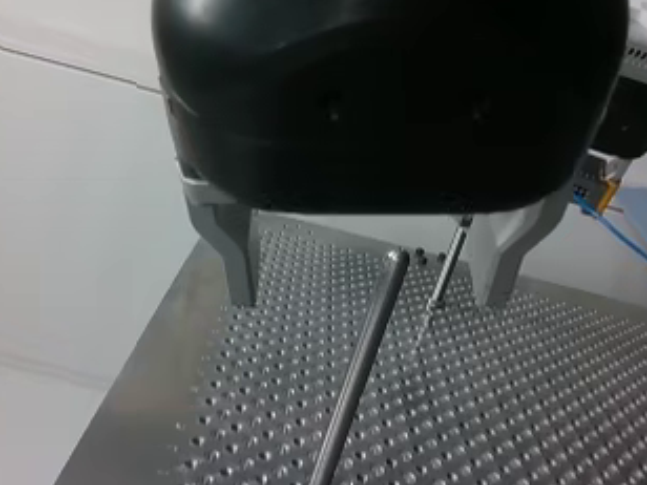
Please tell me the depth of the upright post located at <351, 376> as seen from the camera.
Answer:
12.3 inches
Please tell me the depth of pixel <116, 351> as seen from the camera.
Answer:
54.6 inches
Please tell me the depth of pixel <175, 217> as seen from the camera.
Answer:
50.0 inches
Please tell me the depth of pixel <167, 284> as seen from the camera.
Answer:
52.2 inches
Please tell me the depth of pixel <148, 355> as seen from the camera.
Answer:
17.3 inches
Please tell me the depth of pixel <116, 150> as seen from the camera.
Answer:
48.1 inches
